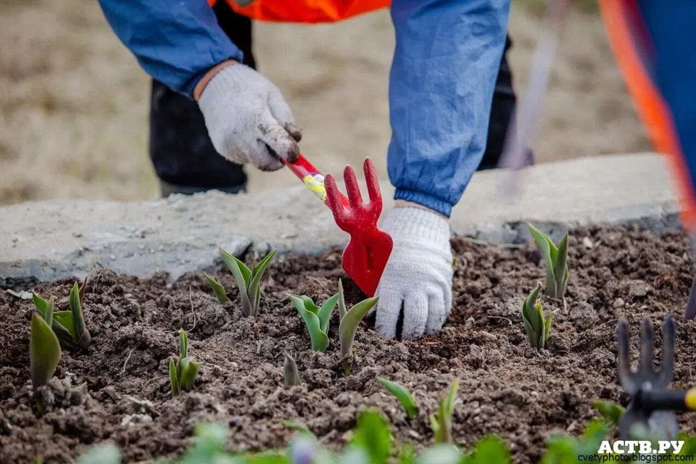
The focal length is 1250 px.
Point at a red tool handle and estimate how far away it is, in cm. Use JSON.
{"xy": [312, 178], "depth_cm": 165.9}
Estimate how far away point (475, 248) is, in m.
1.84
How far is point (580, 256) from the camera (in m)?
1.83
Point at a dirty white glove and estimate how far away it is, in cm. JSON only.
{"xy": [416, 274], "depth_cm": 162.2}
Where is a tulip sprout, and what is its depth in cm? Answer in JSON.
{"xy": [43, 349], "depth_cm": 139.1}
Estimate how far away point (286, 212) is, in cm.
192.5
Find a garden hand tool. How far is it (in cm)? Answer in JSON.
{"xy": [353, 220], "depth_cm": 159.5}
